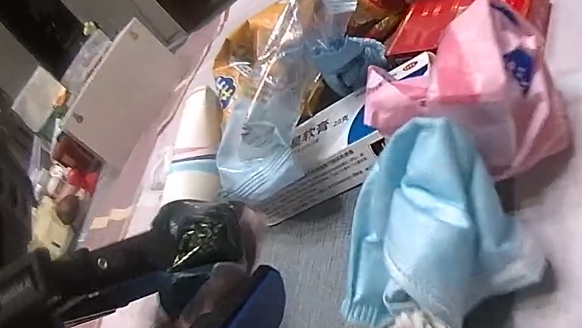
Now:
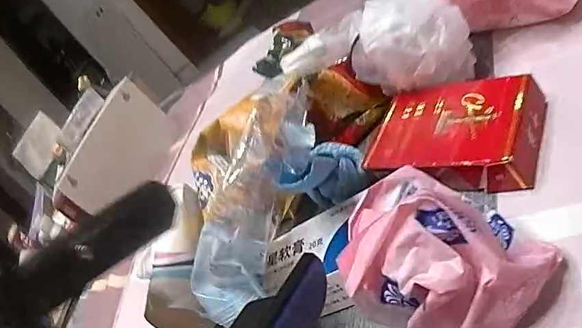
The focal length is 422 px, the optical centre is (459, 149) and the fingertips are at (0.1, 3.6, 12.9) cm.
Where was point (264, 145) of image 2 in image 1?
[300, 25]
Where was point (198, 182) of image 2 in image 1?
[220, 85]
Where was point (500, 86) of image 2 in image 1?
out of view
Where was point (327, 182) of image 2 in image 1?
[353, 66]
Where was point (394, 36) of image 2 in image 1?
out of view
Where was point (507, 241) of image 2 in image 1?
[524, 83]
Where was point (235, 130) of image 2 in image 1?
[264, 29]
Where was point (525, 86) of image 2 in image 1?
out of view
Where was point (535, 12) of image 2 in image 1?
out of view
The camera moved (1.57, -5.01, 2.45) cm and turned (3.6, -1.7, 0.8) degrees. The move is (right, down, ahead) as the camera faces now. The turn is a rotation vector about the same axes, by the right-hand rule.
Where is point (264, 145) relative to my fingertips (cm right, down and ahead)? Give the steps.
Match in image 1: (300, 25)
Lens distortion: too large to triangulate
Depth ~ 18.7 cm
Right of the camera ~ -9.4 cm
Down from the camera ~ -0.2 cm
From the fingertips = (right, down, depth) - fingertips = (-9.4, -0.2, 18.7) - (0.1, 3.6, 12.9) = (-9.5, -3.8, 5.8) cm
Would closing now pinch that exact spot? no
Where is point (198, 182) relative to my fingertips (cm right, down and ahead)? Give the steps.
Match in image 1: (220, 85)
Lens distortion: too large to triangulate
Depth ~ 25.5 cm
Right of the camera ~ -18.3 cm
Down from the camera ~ 2.3 cm
From the fingertips = (right, down, depth) - fingertips = (-18.3, 2.3, 25.5) - (0.1, 3.6, 12.9) = (-18.4, -1.3, 12.6) cm
Would closing now pinch that exact spot? no
